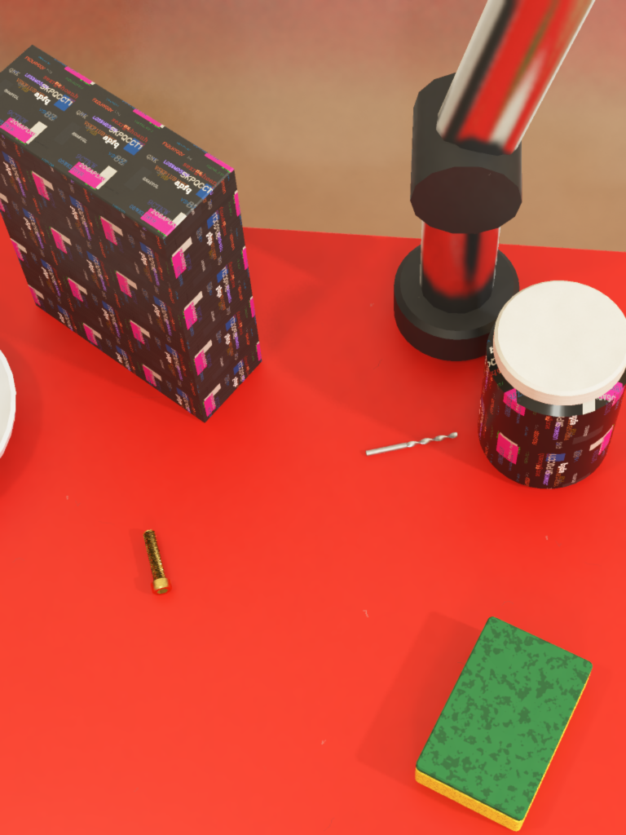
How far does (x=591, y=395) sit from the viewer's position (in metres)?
0.817

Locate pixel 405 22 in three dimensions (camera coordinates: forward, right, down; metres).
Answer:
(0.983, 0.063, -0.267)

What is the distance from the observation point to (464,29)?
983mm

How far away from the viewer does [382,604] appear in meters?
0.882

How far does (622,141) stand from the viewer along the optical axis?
1064 mm

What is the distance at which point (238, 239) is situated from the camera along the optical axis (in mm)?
841

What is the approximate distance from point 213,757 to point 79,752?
7.8 centimetres

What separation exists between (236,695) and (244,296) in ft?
0.788

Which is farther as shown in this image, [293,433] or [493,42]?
[293,433]

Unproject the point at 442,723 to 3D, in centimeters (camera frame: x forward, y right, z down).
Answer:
(81.3, 7.2, 17.1)

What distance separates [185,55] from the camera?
1036mm

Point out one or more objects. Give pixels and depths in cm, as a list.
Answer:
- sponge (503, 722): 81.2 cm
- jar (553, 384): 81.3 cm

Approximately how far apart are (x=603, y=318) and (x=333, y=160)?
35.4 centimetres

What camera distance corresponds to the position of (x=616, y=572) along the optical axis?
885 mm

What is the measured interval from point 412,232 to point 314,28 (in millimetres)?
239

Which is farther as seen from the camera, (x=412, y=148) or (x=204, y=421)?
(x=204, y=421)

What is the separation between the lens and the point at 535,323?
0.833m

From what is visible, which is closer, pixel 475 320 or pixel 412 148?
pixel 412 148
